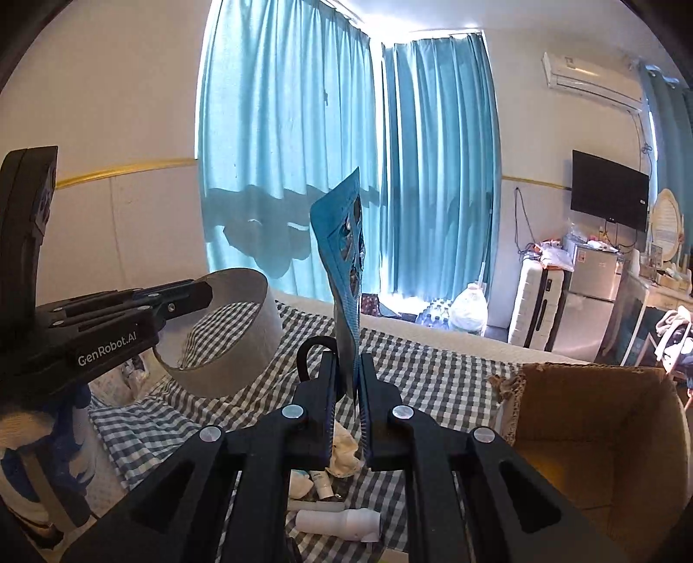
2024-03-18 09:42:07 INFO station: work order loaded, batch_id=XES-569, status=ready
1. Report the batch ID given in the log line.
The batch ID is XES-569.
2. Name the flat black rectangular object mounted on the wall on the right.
A television
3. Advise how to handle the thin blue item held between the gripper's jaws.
Hold it with a light, steady grip so it doesn't bend or slip out.
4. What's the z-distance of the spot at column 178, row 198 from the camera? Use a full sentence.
The picture puts the spot at column 178, row 198 at a depth of 0.708 m.
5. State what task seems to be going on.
Picking up and tidying items
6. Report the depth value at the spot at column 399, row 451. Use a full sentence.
The spot at column 399, row 451 sits 0.061 m from the camera.
